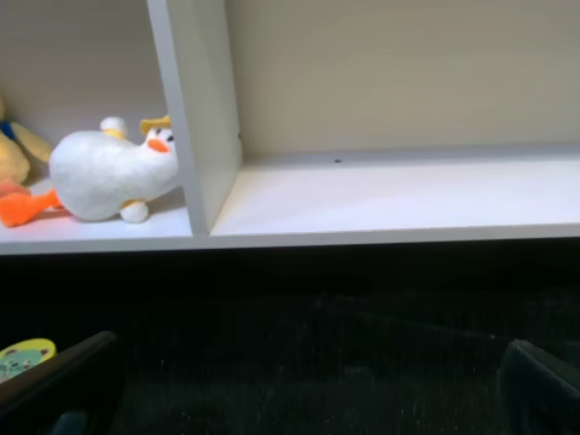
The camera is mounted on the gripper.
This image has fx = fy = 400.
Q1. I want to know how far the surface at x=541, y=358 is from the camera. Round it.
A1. That's 8 cm.

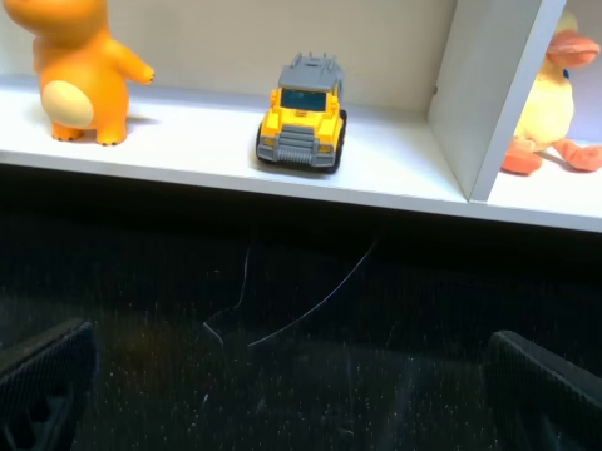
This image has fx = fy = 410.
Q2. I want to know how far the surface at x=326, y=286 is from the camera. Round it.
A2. That's 34 cm.

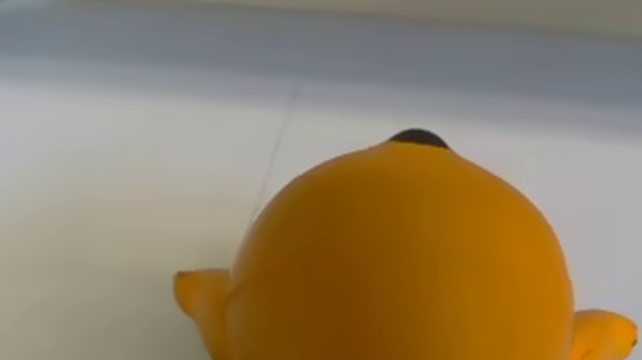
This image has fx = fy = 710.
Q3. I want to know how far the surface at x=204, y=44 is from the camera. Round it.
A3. That's 32 cm.

